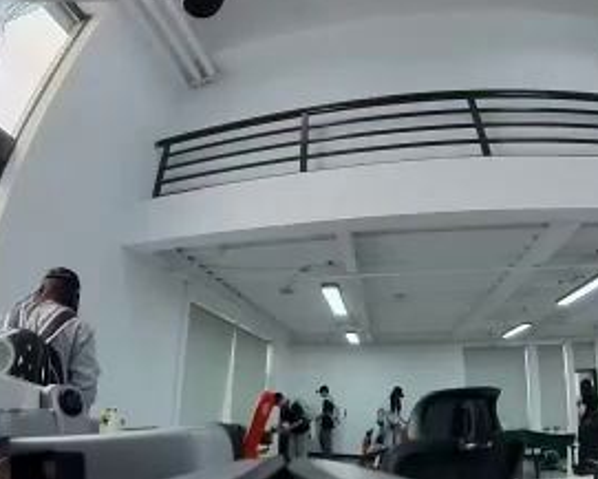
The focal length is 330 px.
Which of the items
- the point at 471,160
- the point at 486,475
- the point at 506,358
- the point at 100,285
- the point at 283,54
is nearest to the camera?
the point at 486,475

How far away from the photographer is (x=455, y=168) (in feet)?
7.866

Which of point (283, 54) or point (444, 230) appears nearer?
point (444, 230)

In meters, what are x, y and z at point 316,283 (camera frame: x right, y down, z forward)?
(0.207, 0.517, 3.903)

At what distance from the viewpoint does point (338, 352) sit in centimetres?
543.0

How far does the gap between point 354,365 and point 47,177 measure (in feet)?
16.143

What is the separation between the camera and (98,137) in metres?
2.896

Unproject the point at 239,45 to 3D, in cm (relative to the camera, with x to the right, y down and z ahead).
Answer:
(-75.3, -252.5, 411.2)

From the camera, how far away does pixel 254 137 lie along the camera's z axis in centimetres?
331.5

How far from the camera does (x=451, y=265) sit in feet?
10.986

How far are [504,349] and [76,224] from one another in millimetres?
5952

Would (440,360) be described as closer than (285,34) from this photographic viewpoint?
No

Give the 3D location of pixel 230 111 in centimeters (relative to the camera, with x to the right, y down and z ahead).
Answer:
(-74.0, -141.5, 360.7)

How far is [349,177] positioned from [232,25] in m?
2.765

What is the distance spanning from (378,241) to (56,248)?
9.202 feet

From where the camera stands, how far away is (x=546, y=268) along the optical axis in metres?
3.071

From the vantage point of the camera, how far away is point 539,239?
2.675m

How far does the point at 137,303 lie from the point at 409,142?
2.994 metres

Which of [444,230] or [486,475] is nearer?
[486,475]

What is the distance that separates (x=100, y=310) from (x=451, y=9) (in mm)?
4866

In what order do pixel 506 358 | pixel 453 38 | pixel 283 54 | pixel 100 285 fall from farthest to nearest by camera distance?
1. pixel 506 358
2. pixel 283 54
3. pixel 453 38
4. pixel 100 285

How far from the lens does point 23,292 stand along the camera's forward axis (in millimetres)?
2080

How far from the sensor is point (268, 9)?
145.60 inches
